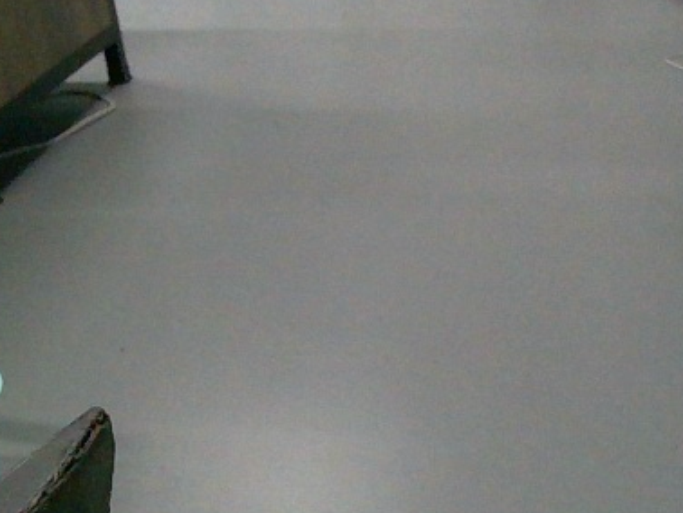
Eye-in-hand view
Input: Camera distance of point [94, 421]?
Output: 9.2 centimetres.
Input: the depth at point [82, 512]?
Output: 8.6 centimetres.
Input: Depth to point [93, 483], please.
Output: 9.0 centimetres.
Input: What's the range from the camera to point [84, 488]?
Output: 8.7 centimetres.
